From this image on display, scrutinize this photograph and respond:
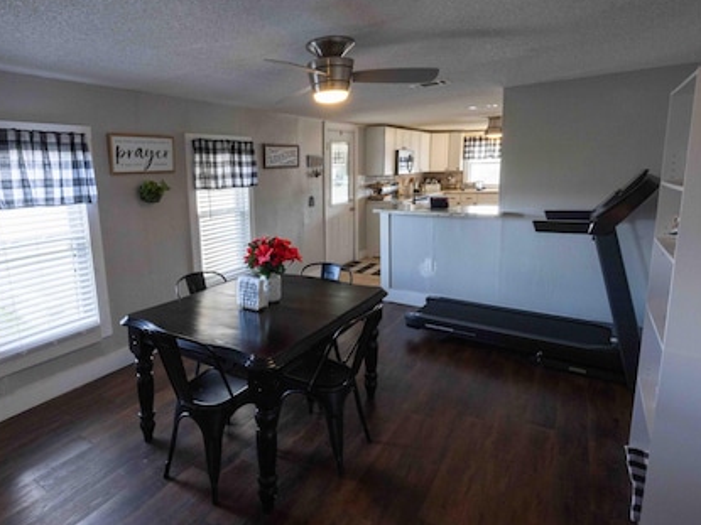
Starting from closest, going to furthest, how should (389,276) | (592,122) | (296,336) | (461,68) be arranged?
(296,336), (461,68), (592,122), (389,276)

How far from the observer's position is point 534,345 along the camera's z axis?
11.9ft

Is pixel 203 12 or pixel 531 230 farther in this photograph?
pixel 531 230

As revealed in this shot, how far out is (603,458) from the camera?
2.61m

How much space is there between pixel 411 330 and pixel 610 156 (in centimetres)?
228

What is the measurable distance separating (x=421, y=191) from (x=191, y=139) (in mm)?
6277

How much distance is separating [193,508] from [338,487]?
0.72 m

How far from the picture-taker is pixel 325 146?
19.3 ft

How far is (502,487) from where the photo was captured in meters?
2.33

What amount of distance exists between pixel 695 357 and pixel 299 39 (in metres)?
2.17

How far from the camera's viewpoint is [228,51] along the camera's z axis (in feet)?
7.43

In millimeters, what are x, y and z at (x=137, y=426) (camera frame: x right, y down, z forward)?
(-1371, 1045, 2560)

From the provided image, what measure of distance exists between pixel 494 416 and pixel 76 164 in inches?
129

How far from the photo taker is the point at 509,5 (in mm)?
1972

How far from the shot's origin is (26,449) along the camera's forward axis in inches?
89.3

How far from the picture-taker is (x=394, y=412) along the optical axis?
2911 mm

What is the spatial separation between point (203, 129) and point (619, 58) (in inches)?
129

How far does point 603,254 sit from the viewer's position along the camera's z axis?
10.8 feet

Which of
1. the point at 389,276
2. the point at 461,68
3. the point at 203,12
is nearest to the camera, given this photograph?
the point at 203,12

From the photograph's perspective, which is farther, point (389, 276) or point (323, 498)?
point (389, 276)

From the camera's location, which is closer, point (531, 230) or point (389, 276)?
point (531, 230)

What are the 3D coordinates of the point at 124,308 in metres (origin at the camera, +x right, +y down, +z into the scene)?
(-1.87, 0.38, 3.22)

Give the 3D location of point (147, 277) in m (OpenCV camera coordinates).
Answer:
(-1.76, 0.13, 3.40)
